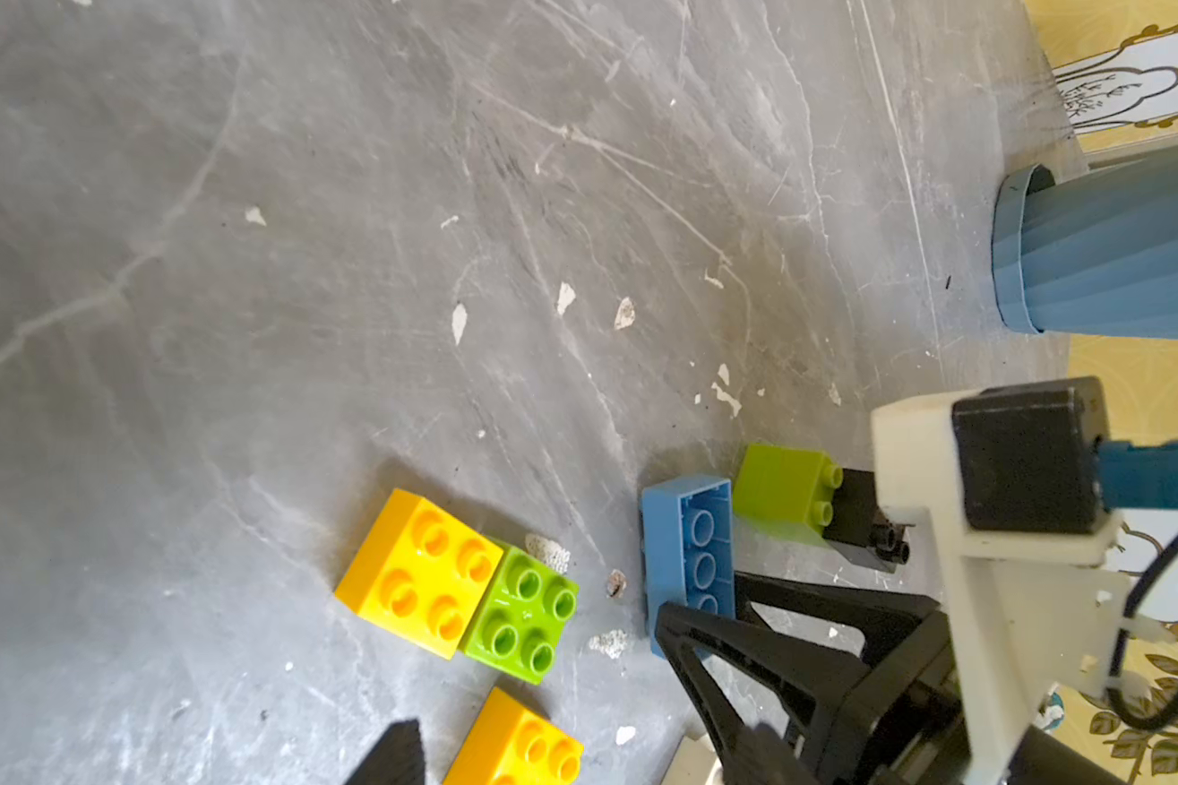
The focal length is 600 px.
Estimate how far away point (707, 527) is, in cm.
23.3
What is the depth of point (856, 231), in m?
0.346
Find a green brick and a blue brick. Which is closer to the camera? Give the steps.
Green brick: pixel (527, 607), depth ≈ 18.3 cm
Blue brick: pixel (688, 506), depth ≈ 22.9 cm
Comparison: 18.3 < 22.9
Closer: green brick
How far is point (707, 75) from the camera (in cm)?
25.5
